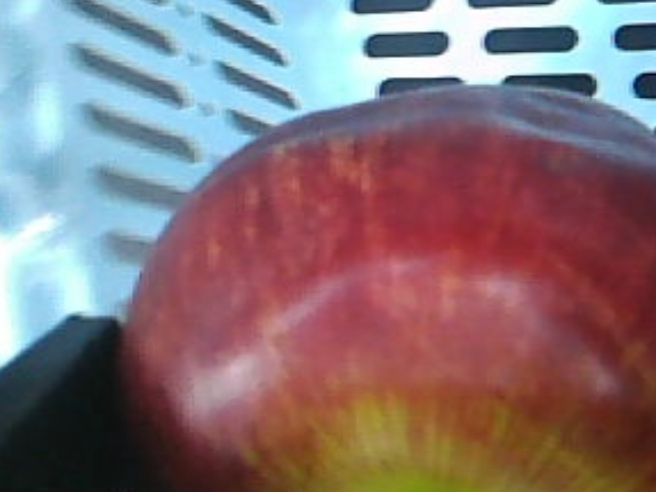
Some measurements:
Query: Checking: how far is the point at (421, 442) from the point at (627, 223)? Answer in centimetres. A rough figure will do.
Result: 3 centimeters
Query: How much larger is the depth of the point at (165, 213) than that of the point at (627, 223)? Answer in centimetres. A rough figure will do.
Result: 19 centimeters
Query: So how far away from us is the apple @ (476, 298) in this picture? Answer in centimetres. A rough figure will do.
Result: 10 centimeters
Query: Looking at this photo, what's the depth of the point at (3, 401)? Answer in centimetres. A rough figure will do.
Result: 10 centimeters
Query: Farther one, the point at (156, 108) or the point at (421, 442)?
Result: the point at (156, 108)
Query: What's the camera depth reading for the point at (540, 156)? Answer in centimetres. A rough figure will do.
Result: 11 centimeters
